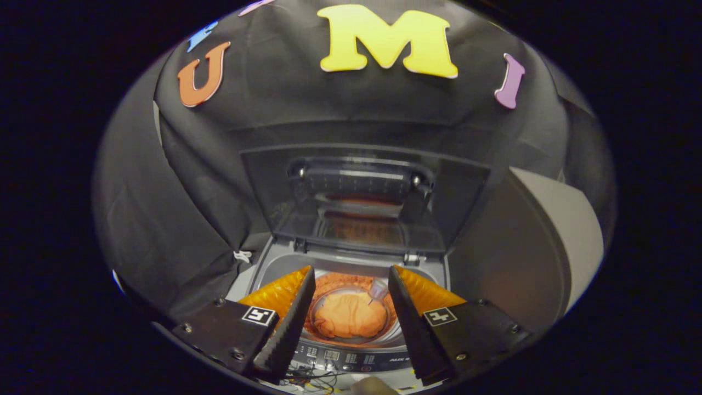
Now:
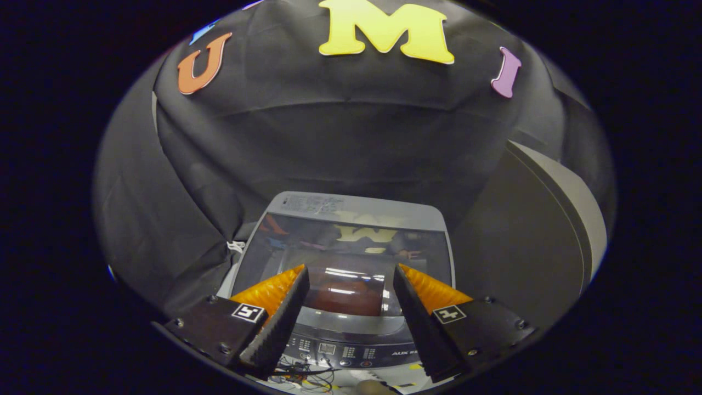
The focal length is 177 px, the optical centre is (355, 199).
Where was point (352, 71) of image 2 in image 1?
[355, 87]
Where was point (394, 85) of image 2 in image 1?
[397, 102]
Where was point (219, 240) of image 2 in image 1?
[226, 249]
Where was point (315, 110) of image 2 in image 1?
[319, 128]
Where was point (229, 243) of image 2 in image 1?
[236, 253]
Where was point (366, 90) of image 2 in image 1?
[369, 108]
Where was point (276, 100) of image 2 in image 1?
[280, 117]
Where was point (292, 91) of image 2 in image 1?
[296, 108]
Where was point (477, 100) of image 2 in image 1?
[480, 113]
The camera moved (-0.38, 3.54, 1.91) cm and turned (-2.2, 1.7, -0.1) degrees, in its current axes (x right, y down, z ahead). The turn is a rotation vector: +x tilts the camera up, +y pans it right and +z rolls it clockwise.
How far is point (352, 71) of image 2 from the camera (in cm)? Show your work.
In image 1: (355, 87)
Lens distortion: too large to triangulate
Estimated depth ≈ 33.2 cm
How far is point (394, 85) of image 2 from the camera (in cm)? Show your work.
In image 1: (397, 102)
Lens distortion: too large to triangulate
Estimated depth ≈ 36.2 cm
